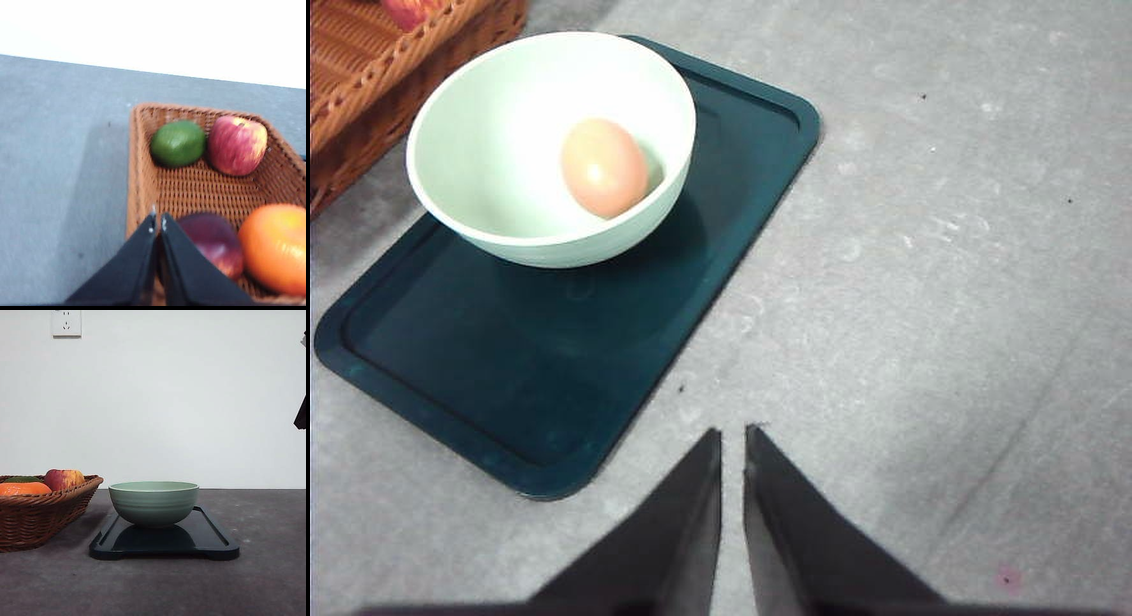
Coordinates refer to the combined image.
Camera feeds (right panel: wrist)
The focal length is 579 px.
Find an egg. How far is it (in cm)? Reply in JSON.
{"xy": [603, 168], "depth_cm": 28.3}
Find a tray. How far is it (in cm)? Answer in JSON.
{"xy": [568, 372], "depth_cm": 27.6}
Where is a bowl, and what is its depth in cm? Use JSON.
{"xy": [504, 193], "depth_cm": 30.8}
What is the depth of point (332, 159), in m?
0.312
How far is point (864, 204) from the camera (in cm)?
32.6
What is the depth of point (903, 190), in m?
0.331
